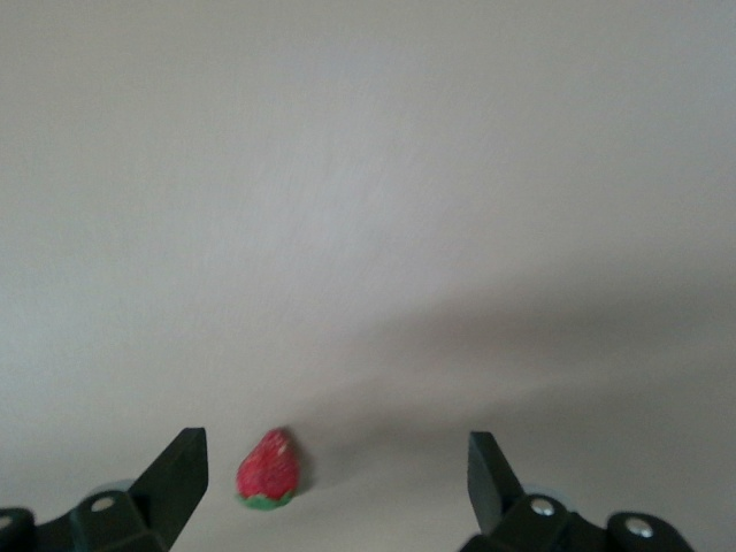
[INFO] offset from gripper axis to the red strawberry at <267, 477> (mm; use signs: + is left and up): (41, -49)
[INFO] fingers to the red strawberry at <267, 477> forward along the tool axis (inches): 2.2
